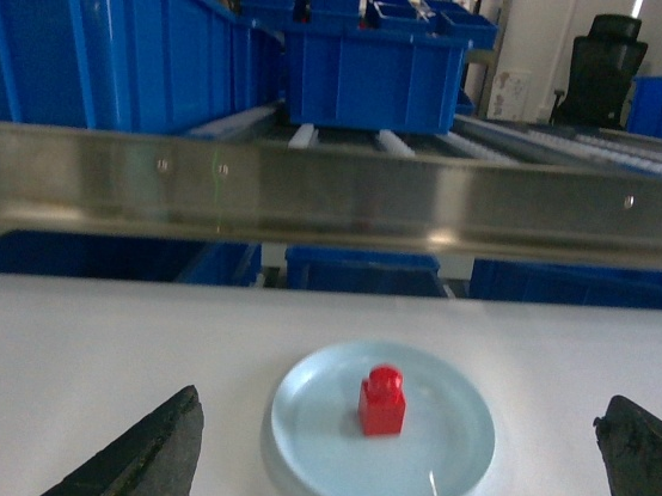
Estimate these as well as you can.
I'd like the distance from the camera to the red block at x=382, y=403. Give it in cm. 37.8 centimeters
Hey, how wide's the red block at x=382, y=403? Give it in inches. 1.4 inches
